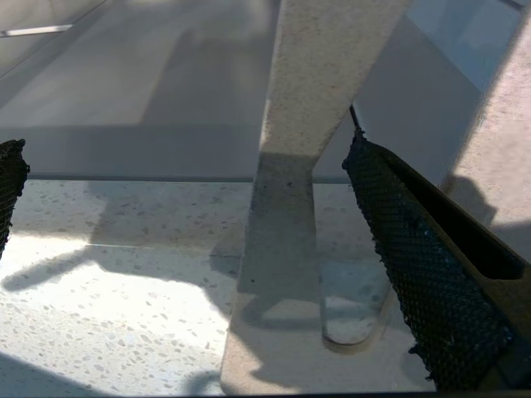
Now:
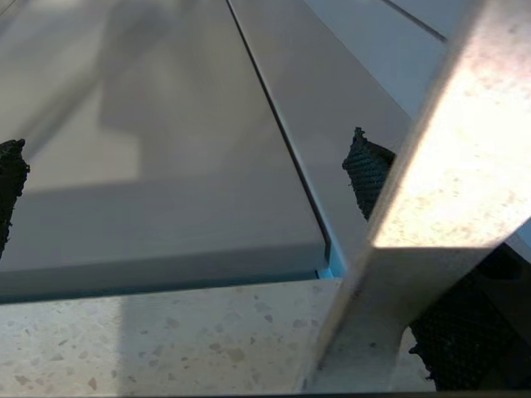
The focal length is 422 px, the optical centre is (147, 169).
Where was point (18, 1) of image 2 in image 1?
out of view
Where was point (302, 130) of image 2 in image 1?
[361, 99]
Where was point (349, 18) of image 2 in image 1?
[427, 9]
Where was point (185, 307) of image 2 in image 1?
[225, 192]
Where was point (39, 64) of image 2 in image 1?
[128, 41]
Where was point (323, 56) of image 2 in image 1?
[396, 45]
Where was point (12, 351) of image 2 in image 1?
[82, 206]
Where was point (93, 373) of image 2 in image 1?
[143, 223]
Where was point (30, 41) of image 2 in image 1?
[123, 24]
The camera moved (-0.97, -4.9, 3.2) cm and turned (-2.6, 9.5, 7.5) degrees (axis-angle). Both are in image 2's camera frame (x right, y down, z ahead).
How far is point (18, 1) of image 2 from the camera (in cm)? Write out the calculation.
Same point in image 1: out of view, so can't triangulate
Depth ≈ 63.1 cm
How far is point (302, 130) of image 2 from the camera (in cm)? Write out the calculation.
Same point in image 1: (361, 99)
Lens distortion: small
With the camera's turn undone = (361, 99) rotated by (2.6, -9.5, -7.5) degrees = (270, 63)
Shift in y = 63 - 130 = -67 px
Pixels from centre = 63 - 169 = -106 px
Depth = (focal length * move down - pixels from centre * move ahead) / shift = (422 * (-4.9) - (-106) * 3.2) / (-67) = (-2067.8 - (-339.2)) / (-67) = -1728.6 / (-67) = 25.8 cm
